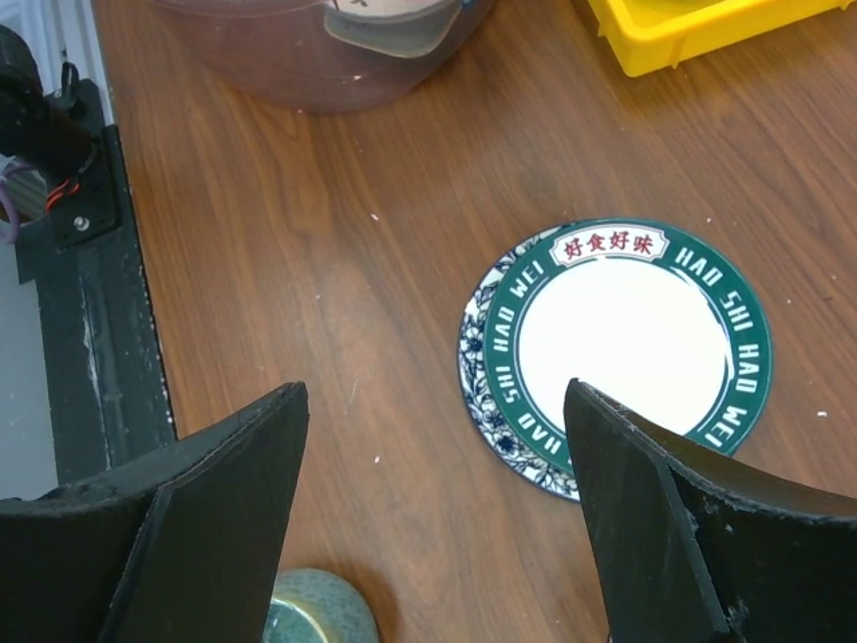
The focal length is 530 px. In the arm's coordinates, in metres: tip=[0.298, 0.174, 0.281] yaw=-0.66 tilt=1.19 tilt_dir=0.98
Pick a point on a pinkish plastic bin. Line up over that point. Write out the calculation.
Pinkish plastic bin: pixel (272, 47)
Where the gripper would land: (494, 457)
Offset right in the image ≈ -0.174 m
Offset up in the image ≈ 0.337 m
Image right, in the arm's axes = (cos(yaw), sin(yaw)) = (cos(-0.66), sin(-0.66)) = (0.790, -0.613)
Image up, in the arm's axes = (-sin(yaw), cos(yaw)) = (0.613, 0.790)
Move = offset right × image right + offset up × image up = -0.174 × (0.790, -0.613) + 0.337 × (0.613, 0.790) = (0.069, 0.373) m
New position = tip + move = (0.298, 0.174) + (0.069, 0.373) = (0.367, 0.547) m
Length of the move = √(0.069² + 0.373²) = 0.379 m
Lined up to begin with (within 0.02 m)? 0.379 ≥ 0.02, so no
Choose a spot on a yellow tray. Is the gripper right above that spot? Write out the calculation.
Yellow tray: pixel (652, 34)
Where the gripper would land: (494, 457)
Offset right in the image ≈ 0.138 m
Offset up in the image ≈ 0.317 m
Image right, in the arm's axes = (cos(yaw), sin(yaw)) = (cos(-0.66), sin(-0.66)) = (0.790, -0.613)
Image up, in the arm's axes = (-sin(yaw), cos(yaw)) = (0.613, 0.790)
Move = offset right × image right + offset up × image up = 0.138 × (0.790, -0.613) + 0.317 × (0.613, 0.790) = (0.303, 0.166) m
New position = tip + move = (0.298, 0.174) + (0.303, 0.166) = (0.601, 0.340) m
Length of the move = √(0.303² + 0.166²) = 0.345 m
Lined up (within 0.02 m)? 0.345 ≥ 0.02, so no
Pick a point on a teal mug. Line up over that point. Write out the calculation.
Teal mug: pixel (316, 608)
Where the gripper would land: (494, 457)
Offset right in the image ≈ -0.106 m
Offset up in the image ≈ -0.095 m
Image right, in the arm's axes = (cos(yaw), sin(yaw)) = (cos(-0.66), sin(-0.66)) = (0.790, -0.613)
Image up, in the arm's axes = (-sin(yaw), cos(yaw)) = (0.613, 0.790)
Move = offset right × image right + offset up × image up = -0.106 × (0.790, -0.613) + (-0.095) × (0.613, 0.790) = (-0.142, -0.010) m
New position = tip + move = (0.298, 0.174) + (-0.142, -0.010) = (0.156, 0.164) m
Length of the move = √((-0.142)² + (-0.010)²) = 0.142 m
Lined up to begin with (within 0.02 m)? 0.142 ≥ 0.02, so no
